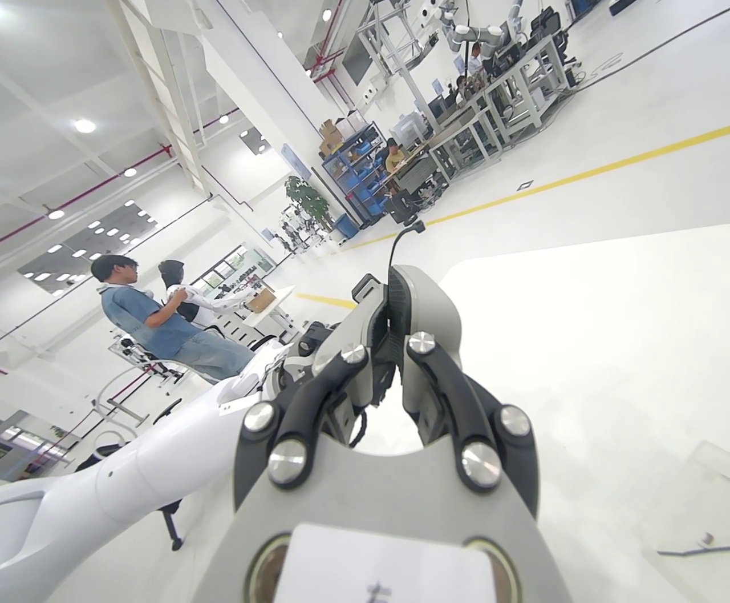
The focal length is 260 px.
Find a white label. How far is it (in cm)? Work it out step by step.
Position in the image: (331, 564)
Endpoints: (284, 563), (490, 563)
Size in the image = 490 - 284 = 206 px
True size ≈ 3.6 cm
Depth = focal length × true size / size in the image = 260 × 3.6 / 206 = 4.5 cm
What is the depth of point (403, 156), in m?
4.114
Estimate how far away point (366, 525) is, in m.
0.051
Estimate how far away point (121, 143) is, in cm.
473.8
